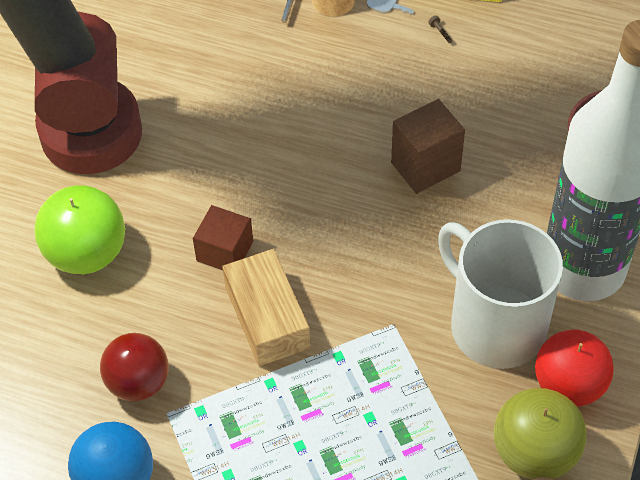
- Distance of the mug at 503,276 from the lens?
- about 1.190 meters
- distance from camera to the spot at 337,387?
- about 1.156 meters
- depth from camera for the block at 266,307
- about 1.158 meters
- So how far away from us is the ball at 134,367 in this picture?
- about 1.110 meters
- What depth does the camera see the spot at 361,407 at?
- about 1.145 meters
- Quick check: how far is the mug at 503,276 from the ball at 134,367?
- about 0.328 meters
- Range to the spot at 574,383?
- about 1.100 meters
